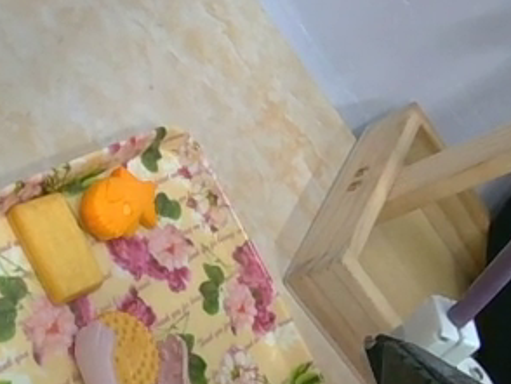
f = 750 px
Query: Does the small orange pastry at pixel (119, 202) measure narrower than 5 cm? True or false?
Result: True
Query: If the small orange pastry at pixel (119, 202) marks the destination, how far should the yellow bar at pixel (54, 249) travel left/right, up/down and forward/back as the camera sees it? Answer in centimetres.
Result: 3.1 cm right; 2.6 cm up; 3.2 cm forward
